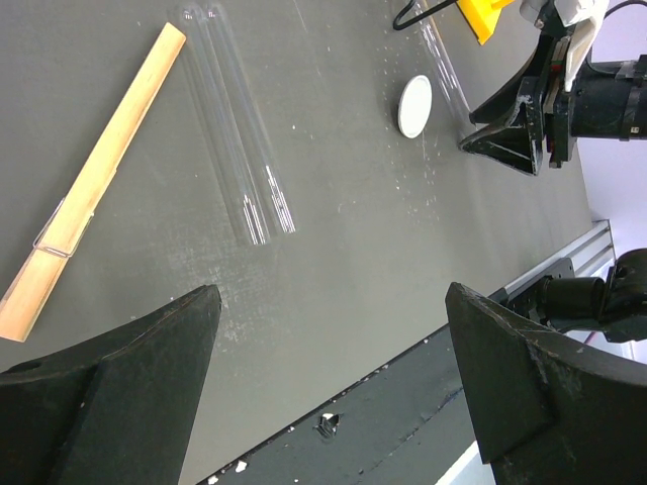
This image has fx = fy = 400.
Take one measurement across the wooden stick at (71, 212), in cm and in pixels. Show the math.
Physical span ≈ 17.5 cm
Endpoints: (3, 337), (173, 28)
Apparent span = sqrt((173 - 3)^2 + (337 - 28)^2) = 353 px
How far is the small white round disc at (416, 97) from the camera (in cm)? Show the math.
Physical span ≈ 5.2 cm
Endpoints: (409, 138), (420, 75)
Apparent span = sqrt((420 - 409)^2 + (138 - 75)^2) = 64 px
Distance = focal length * physical span / apparent span = 400 * 5.2 / 64 = 32.5 cm
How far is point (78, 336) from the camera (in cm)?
18.7
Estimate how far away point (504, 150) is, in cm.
37.1
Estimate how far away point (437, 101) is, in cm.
39.1
